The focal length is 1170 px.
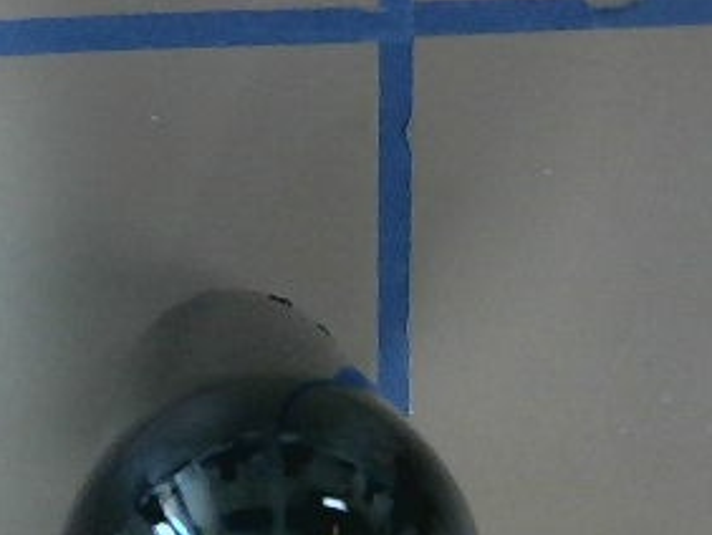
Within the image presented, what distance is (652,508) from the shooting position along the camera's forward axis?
1.264 feet

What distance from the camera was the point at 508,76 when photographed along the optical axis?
1.149 ft

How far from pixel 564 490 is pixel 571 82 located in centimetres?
12.7

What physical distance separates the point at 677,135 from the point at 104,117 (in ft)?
0.552

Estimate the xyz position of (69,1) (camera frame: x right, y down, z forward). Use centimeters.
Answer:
(-8.0, -7.5, 32.5)

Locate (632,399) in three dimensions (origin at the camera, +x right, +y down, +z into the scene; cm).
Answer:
(8.5, 4.2, 37.7)

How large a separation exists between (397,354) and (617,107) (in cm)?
9.7

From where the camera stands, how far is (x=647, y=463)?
0.382m

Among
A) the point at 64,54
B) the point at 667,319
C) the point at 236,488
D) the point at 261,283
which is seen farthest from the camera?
the point at 667,319

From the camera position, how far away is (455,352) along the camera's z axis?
364mm

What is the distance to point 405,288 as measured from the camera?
1.173 ft

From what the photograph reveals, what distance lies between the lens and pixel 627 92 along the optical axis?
0.357 m

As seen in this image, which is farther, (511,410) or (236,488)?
(511,410)

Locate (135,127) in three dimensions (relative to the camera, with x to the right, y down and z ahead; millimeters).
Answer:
(-64, -41, 335)

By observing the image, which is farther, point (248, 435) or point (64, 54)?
point (64, 54)

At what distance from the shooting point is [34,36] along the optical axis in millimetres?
325

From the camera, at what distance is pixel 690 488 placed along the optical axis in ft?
1.267

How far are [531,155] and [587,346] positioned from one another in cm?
6.2

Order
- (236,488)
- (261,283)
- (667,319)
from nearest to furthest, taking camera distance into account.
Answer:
(236,488) → (261,283) → (667,319)

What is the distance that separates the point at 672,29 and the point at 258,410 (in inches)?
8.46

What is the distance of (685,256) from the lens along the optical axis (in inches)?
14.56

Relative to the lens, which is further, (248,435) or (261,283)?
(261,283)

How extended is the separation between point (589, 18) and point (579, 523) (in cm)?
15.7
